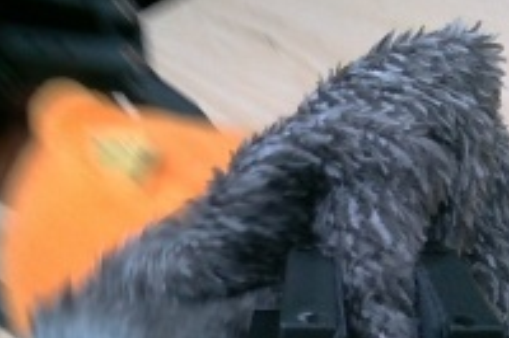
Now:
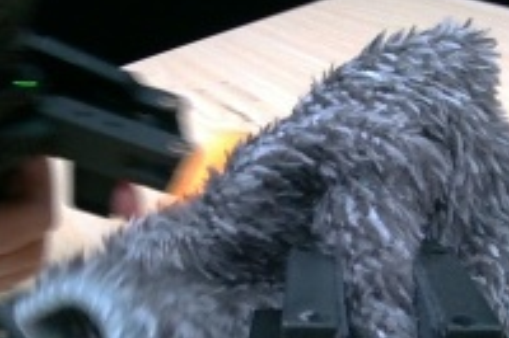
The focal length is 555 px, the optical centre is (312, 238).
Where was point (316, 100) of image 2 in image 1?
moved
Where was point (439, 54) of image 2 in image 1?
moved
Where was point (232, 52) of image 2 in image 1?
out of view
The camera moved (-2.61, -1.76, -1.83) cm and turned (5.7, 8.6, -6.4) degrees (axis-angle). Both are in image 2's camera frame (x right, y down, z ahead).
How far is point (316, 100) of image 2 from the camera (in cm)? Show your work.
Same point in image 1: it moved, so can't triangulate
Estimated depth ≈ 9.8 cm
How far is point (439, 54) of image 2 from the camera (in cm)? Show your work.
Same point in image 1: it moved, so can't triangulate
Estimated depth ≈ 9.9 cm
